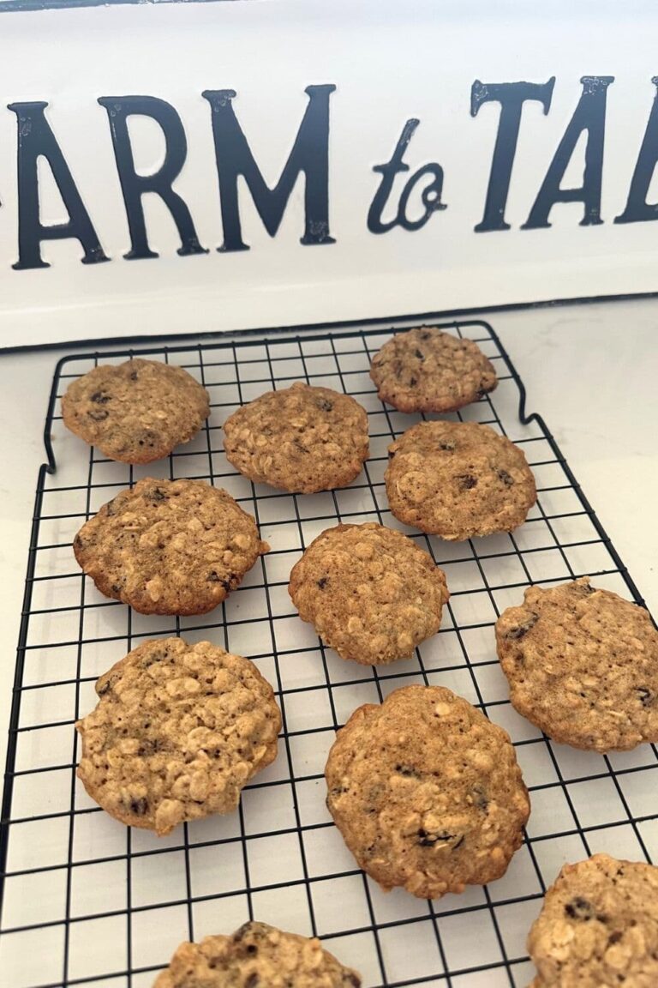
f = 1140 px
The letter m on sign is approximately 6.0 centimetres in width.
The length of the letter m on sign is about 9.2 centimetres.
The camera depth at the letter m on sign is 61.6 centimetres.
